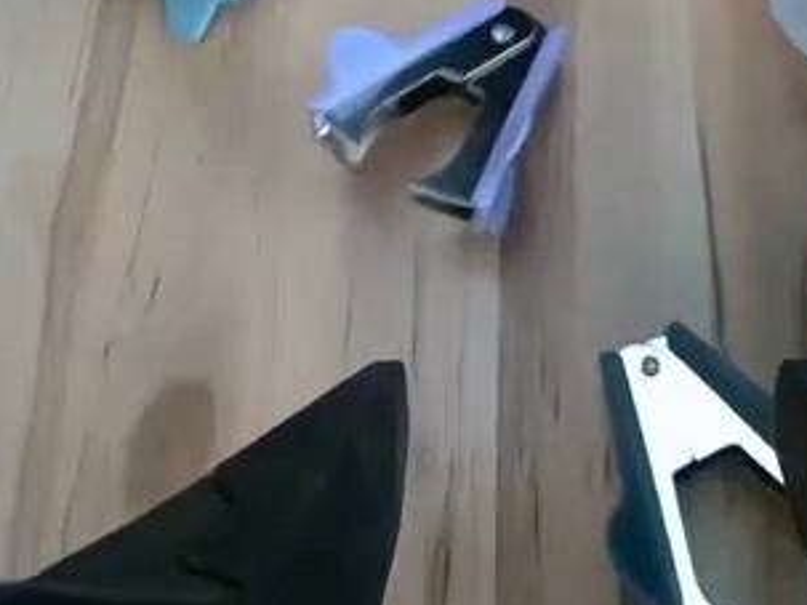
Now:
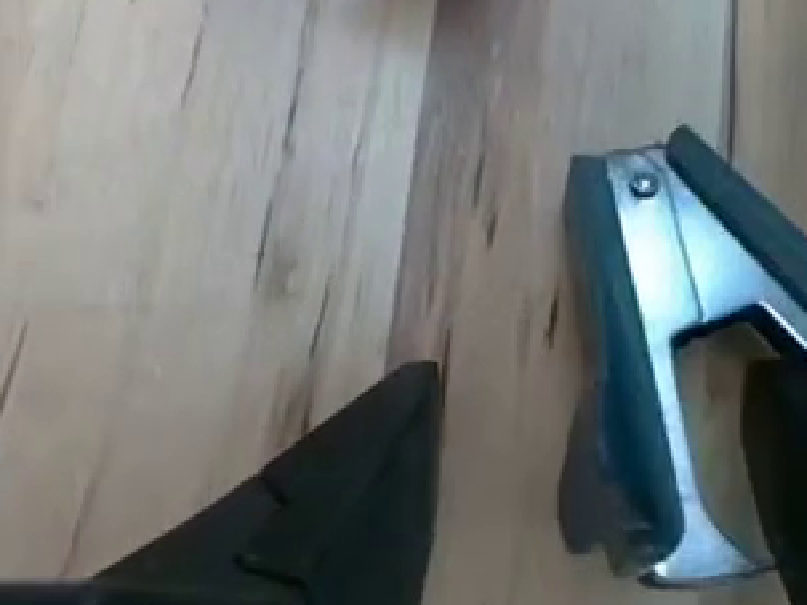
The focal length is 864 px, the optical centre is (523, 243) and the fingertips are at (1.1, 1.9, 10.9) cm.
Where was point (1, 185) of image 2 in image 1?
[240, 418]
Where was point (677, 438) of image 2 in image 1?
[677, 538]
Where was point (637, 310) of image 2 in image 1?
[646, 453]
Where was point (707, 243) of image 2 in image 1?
[698, 403]
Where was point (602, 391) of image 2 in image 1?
[622, 509]
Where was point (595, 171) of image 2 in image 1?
[614, 361]
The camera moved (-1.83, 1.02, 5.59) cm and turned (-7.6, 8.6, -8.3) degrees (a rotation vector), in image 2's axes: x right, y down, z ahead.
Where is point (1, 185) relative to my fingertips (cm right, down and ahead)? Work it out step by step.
Match in image 1: (240, 418)
Lens distortion: small
With the camera's turn undone = (240, 418) rotated by (7.6, -8.6, 8.3) degrees = (78, 255)
Parallax in x = 78 - 1 = 77 px
Pixels from centre = 78 - 523 = -445 px
Depth = (focal length × move right - pixels from centre × move ahead) / parallax = (864 × (-1.83) - (-445) × 5.59) / 77 = (-1581.12 - (-2487.55)) / 77 = 906.43 / 77 = 11.8 cm
Right of the camera = (x - centre x) × depth / focal length = (1 - 523) × 11.8 / 864 = -7.1 cm
Down from the camera = (y - centre y) × depth / focal length = (185 - 243) × 11.8 / 864 = -0.8 cm
Offset = (right, down, depth) - fingertips = (-7.1, -0.8, 11.8) - (1.1, 1.9, 10.9) = (-8.2, -2.7, 0.9) cm
Between the fingers? no
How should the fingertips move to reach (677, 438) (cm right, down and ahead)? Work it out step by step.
Match in image 1: (677, 538)
Lens distortion: small
With the camera's turn undone = (677, 538) rotated by (7.6, -8.6, 8.3) degrees = (509, 421)
Parallax in x = 509 - 677 = -168 px
Pixels from centre = 509 - 523 = -14 px
Depth = (focal length × move right - pixels from centre × move ahead) / parallax = (864 × (-1.83) - (-14) × 5.59) / (-168) = (-1581.12 - (-78.26)) / (-168) = -1502.86 / (-168) = 8.9 cm
Right of the camera = (x - centre x) × depth / focal length = (677 - 523) × 8.9 / 864 = 1.6 cm
Down from the camera = (y - centre y) × depth / focal length = (438 - 243) × 8.9 / 864 = 2.0 cm
Offset = (right, down, depth) - fingertips = (1.6, 2.0, 8.9) - (1.1, 1.9, 10.9) = (0.5, 0.1, -2.0) cm
Between the fingers? yes
